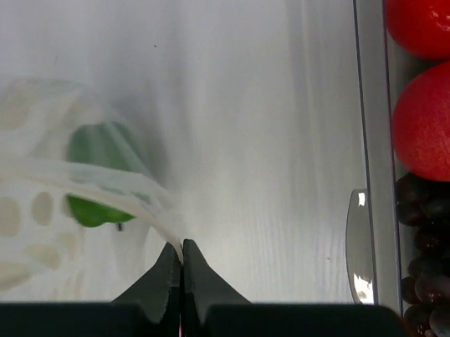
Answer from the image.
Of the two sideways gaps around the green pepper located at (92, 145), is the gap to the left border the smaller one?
yes
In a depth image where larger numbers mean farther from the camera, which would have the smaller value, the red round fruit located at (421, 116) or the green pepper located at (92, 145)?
the red round fruit
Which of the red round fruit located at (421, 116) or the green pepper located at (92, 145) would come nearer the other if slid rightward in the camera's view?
the green pepper
